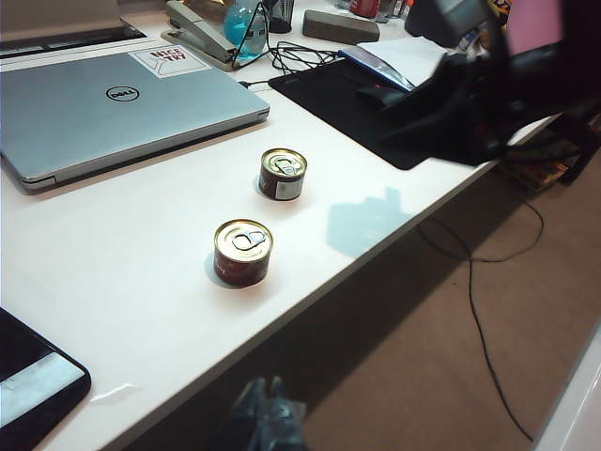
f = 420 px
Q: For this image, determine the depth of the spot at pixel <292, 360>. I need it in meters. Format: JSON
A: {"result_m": 1.156}
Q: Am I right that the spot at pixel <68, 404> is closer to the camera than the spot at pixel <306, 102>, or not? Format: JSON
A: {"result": true}
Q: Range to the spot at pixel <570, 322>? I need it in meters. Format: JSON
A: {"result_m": 1.450}
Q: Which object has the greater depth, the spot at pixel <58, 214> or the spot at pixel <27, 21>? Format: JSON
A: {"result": "spot at pixel <27, 21>"}
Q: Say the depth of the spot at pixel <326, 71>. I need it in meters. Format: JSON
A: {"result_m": 0.778}
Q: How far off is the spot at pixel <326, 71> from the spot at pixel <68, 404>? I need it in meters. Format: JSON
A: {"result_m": 0.661}
